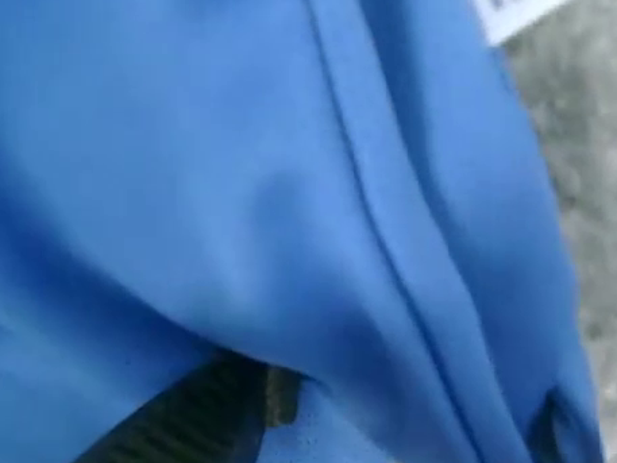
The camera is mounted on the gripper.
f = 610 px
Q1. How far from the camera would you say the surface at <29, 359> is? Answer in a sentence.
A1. I'd say 12.6cm.

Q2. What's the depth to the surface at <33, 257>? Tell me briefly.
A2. Looks like 11.5cm.

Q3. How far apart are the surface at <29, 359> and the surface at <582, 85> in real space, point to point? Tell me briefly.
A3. approx 11.3cm

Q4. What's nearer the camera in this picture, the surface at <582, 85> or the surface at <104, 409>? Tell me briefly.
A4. The surface at <582, 85>, I think.

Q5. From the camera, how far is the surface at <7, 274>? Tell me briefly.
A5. 11.5cm.

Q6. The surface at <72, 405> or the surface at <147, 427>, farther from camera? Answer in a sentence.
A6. That would be the surface at <72, 405>.

